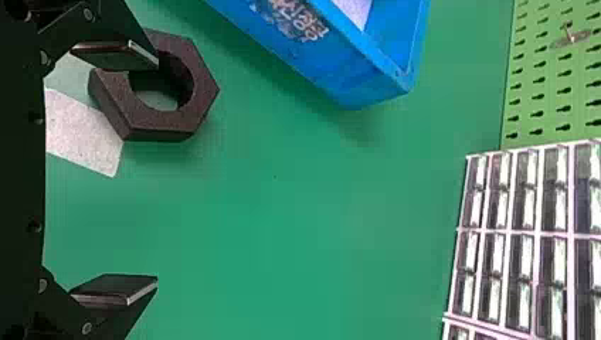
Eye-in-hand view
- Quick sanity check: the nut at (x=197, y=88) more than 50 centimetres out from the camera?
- no
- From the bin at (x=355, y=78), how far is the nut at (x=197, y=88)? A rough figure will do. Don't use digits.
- twenty centimetres
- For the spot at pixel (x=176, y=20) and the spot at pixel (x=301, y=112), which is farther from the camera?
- the spot at pixel (x=301, y=112)
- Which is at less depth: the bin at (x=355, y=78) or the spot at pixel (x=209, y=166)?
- the spot at pixel (x=209, y=166)
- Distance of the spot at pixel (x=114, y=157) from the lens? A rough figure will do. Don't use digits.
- twenty-six centimetres
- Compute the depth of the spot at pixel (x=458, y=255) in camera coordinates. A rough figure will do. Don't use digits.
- fifty-seven centimetres
